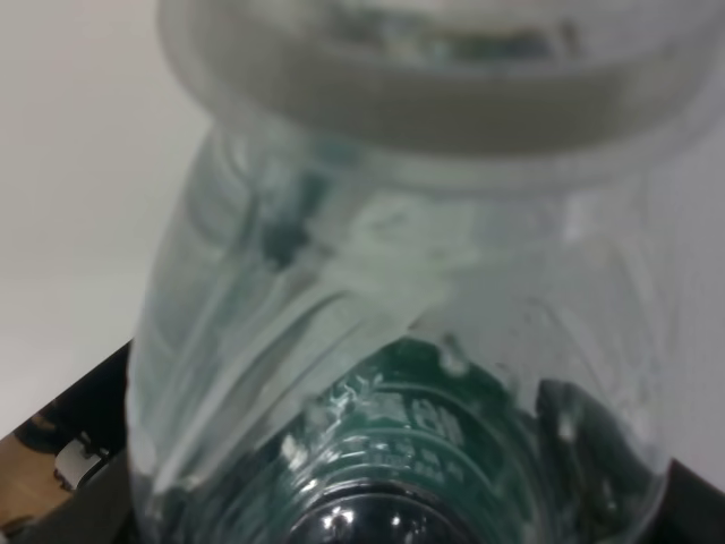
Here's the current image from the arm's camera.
> Is it the case that pixel (88, 253) is closer to the camera than pixel (118, 304)?
A. Yes
B. No
A
> Which is the closer of the two, pixel (102, 57) or pixel (58, 328)?
A. pixel (102, 57)
B. pixel (58, 328)
A
> what is distance of pixel (8, 155) to the camera
A. 12.9 cm
B. 23.2 cm
C. 42.0 cm
D. 75.8 cm
B
> Quick one: depth of pixel (92, 116)?
A. 24.8 cm
B. 80.5 cm
C. 44.7 cm
A
